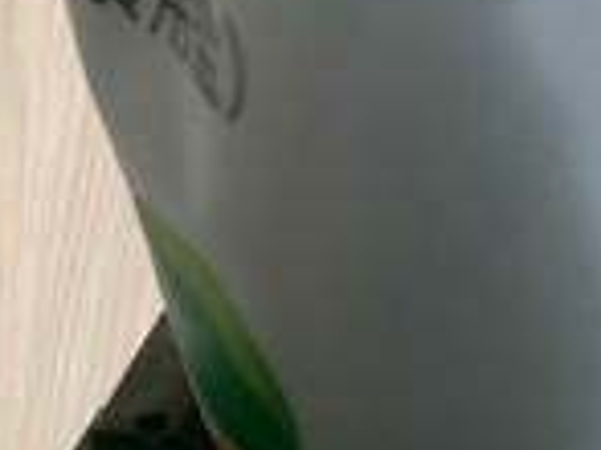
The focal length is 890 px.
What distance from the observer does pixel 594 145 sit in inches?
2.06

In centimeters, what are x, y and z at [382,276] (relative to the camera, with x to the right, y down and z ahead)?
(0.6, 0.4, 6.2)

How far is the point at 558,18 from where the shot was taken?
0.050 metres

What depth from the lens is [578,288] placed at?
5.7 centimetres

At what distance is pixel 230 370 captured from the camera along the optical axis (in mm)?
76

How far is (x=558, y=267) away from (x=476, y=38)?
1.6cm

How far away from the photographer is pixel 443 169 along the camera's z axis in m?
0.057

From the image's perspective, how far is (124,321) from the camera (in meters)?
0.318

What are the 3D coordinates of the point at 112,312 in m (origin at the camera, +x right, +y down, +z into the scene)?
(-0.064, 0.031, 0.308)

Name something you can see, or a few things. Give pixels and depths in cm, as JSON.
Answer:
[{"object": "bag", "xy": [562, 218], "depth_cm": 5.5}]

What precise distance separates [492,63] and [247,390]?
3.7 cm

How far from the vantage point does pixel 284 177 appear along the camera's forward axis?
0.206 feet

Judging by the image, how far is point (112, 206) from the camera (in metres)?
0.290
